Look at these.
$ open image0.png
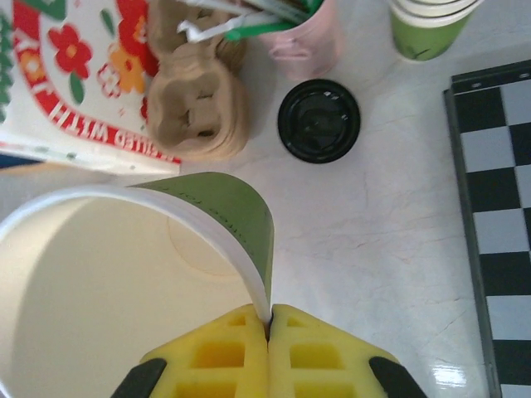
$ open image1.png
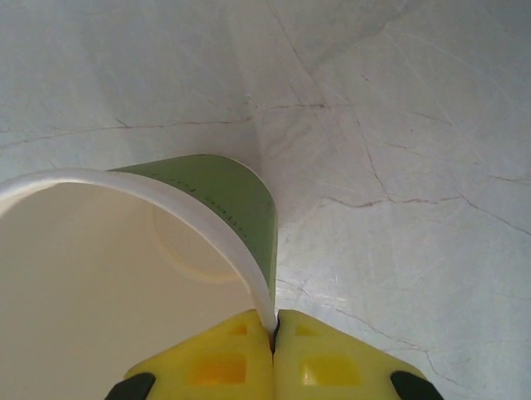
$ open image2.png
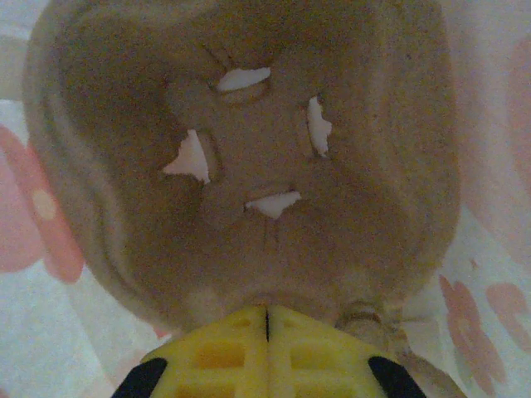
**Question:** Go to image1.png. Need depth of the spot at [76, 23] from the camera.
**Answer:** 0.176 m

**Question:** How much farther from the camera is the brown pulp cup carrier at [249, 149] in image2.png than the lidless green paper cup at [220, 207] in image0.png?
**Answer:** 0.035 m

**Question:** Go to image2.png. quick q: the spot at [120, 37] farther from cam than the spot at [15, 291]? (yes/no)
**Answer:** no

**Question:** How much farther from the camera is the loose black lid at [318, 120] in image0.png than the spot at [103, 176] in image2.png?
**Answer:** 0.277 m

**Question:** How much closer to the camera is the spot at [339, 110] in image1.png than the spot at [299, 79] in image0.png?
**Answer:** 0.236 m

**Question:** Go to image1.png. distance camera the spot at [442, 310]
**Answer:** 0.202 m

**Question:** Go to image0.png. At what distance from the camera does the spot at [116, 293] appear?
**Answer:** 0.132 m

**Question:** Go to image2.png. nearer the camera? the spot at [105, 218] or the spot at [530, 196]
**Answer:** the spot at [105, 218]

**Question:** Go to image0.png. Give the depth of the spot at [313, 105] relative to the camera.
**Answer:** 0.361 m

